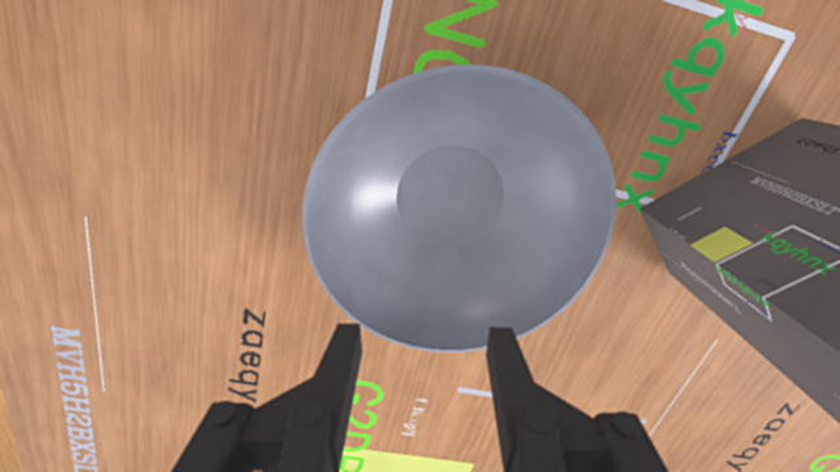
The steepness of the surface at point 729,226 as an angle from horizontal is 90 degrees.
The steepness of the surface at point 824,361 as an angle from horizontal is 90 degrees.
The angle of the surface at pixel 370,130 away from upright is 46 degrees.
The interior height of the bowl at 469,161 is 42 millimetres.
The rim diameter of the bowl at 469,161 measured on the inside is 134 millimetres.
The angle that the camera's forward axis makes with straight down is 26 degrees.
